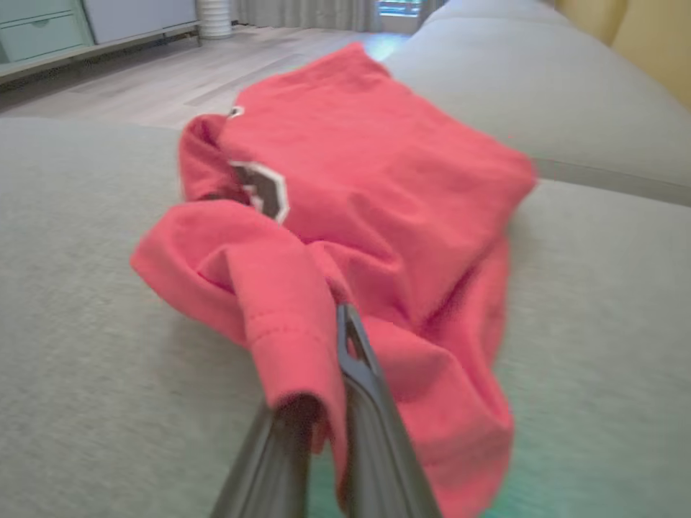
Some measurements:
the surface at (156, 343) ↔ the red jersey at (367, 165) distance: 118 millimeters
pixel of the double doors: Not in view
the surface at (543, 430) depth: 119 millimeters
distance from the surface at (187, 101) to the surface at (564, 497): 1901 millimeters
